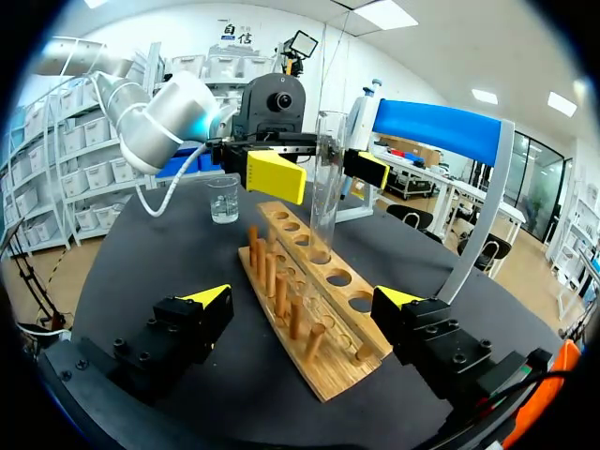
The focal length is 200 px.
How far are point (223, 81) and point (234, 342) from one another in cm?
180.4

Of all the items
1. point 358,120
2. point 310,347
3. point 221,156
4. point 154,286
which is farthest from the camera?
point 358,120

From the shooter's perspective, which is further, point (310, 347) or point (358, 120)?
point (358, 120)

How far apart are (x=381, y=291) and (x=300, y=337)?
0.395 feet

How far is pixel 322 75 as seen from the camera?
2161mm

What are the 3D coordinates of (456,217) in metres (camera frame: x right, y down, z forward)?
(2.605, -0.010, 2.654)

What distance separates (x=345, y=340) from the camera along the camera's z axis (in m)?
0.169

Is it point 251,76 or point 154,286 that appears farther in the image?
point 251,76

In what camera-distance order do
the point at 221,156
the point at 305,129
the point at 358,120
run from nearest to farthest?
the point at 221,156
the point at 358,120
the point at 305,129

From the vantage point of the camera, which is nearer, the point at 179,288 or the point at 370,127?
the point at 179,288

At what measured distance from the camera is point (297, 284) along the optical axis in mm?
239

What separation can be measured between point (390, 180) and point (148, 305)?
343.3 centimetres

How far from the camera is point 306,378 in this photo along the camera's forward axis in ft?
0.442

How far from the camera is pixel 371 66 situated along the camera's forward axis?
94.90 inches

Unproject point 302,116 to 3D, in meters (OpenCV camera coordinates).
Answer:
(-0.002, -0.115, 0.204)

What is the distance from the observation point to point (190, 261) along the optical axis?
0.888 feet

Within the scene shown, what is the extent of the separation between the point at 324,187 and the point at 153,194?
604mm

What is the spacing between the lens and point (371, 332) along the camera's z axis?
10.8 centimetres

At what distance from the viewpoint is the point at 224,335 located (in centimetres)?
17.4

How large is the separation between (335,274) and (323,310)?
0.066 meters

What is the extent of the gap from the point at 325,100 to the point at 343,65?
2.306 ft

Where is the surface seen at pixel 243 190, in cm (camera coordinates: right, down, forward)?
(-17.8, -8.1, 55.7)

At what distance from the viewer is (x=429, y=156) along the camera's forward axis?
2.730 m
